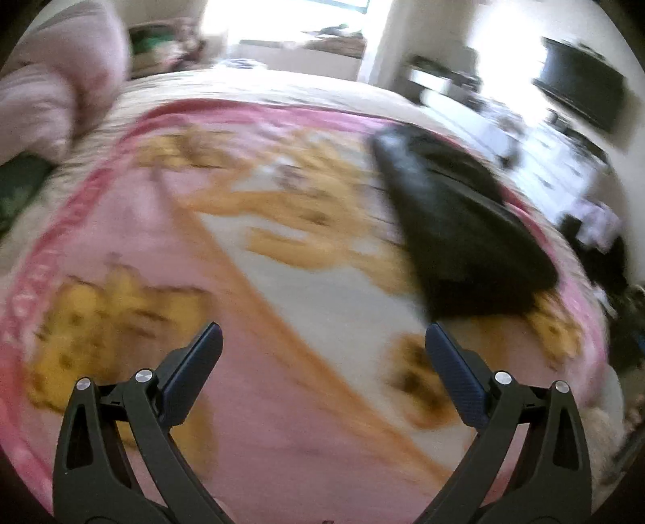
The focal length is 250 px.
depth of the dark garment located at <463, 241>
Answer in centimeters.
19.0 cm.
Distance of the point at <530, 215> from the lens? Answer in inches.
17.5 in.
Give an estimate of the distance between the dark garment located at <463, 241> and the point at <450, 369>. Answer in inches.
5.6 in.
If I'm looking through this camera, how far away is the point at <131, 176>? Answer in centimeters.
28.9 cm.
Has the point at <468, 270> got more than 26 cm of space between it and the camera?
No.
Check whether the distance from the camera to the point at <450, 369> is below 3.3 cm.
No.
